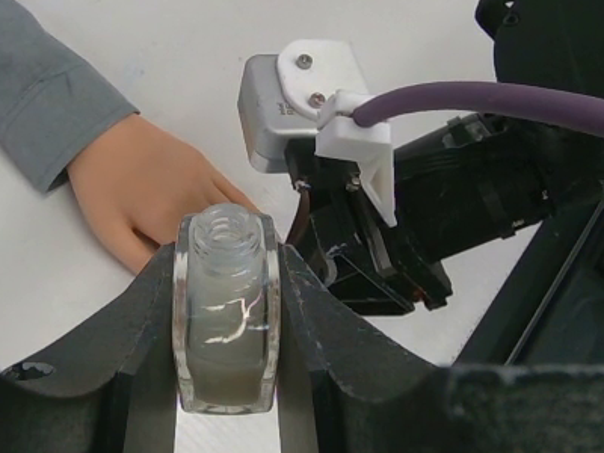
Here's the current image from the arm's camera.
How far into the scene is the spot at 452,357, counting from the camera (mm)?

426mm

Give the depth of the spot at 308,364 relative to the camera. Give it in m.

0.081m

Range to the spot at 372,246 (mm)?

251mm

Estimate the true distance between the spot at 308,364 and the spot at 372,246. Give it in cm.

17.2cm

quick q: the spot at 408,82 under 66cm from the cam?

yes

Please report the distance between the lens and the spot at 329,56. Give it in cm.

22.1cm

